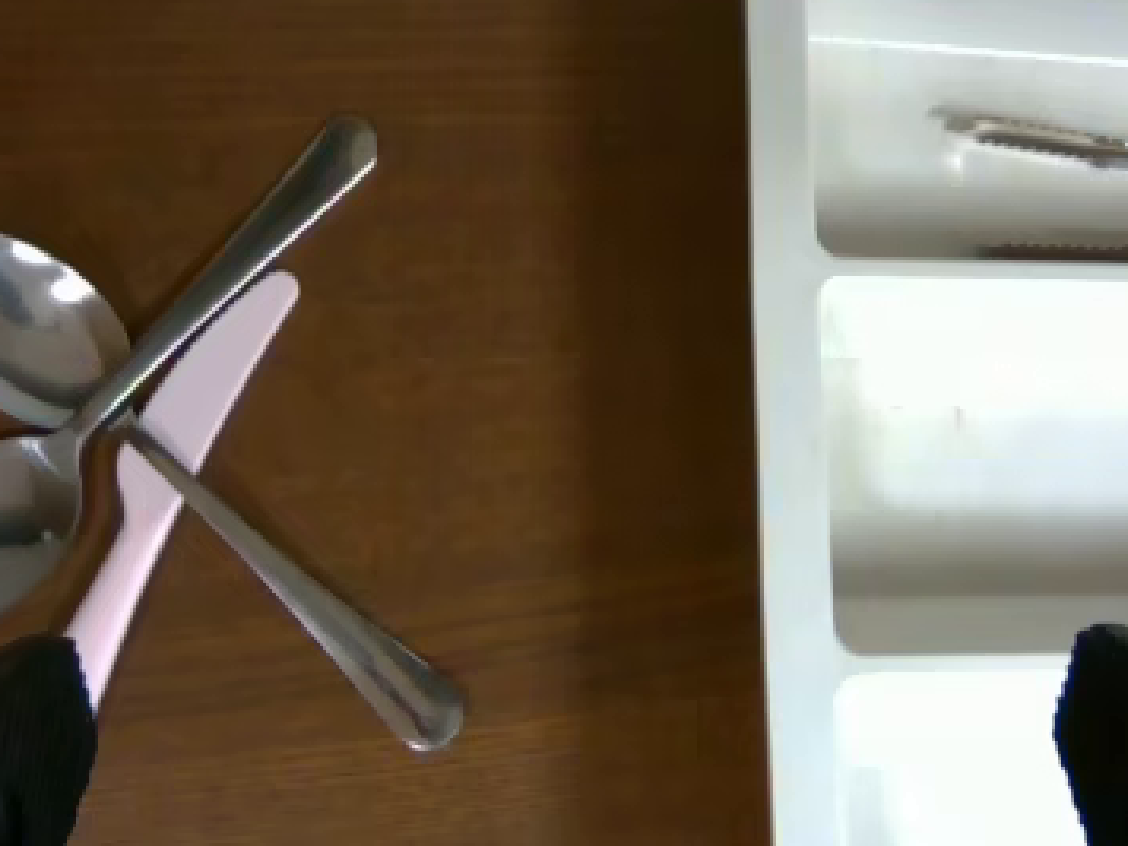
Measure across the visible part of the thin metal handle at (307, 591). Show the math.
True size ≈ 12.2 cm
Opposite edges: (141, 425), (452, 736)
Apparent size = √((452 - 141)² + (736 - 425)²) = 440 px
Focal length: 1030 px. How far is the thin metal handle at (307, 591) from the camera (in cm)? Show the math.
Distance from the camera = focal length × true size / apparent size = 1030 × 12.2 / 440 = 28.6 cm
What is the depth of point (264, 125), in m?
0.32
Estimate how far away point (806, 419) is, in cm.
26.2
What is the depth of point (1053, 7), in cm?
32.2
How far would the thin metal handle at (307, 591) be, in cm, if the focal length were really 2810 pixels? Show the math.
Distance from the camera = focal length × true size / apparent size = 2810 × 12.2 / 440 = 77.9 cm
